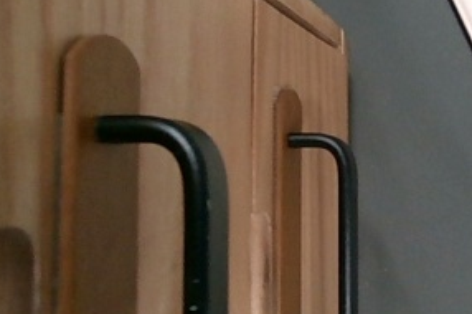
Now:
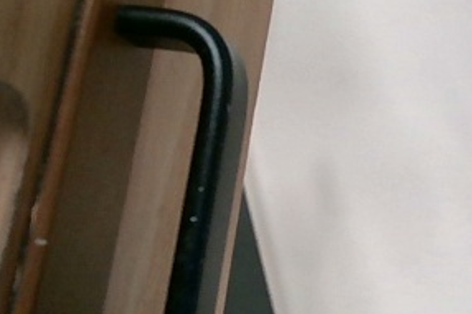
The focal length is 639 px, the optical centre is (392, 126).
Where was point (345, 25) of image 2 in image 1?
out of view
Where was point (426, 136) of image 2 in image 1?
out of view
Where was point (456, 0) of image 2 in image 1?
out of view
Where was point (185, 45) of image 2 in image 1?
moved
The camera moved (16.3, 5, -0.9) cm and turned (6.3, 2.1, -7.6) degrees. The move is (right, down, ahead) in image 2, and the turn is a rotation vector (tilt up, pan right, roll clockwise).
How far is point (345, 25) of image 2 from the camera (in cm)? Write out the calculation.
In image 1: out of view, so can't triangulate
Depth by eye ≈ 43.2 cm
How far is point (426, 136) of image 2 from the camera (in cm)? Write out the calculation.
In image 1: out of view, so can't triangulate
Depth by eye ≈ 40.9 cm
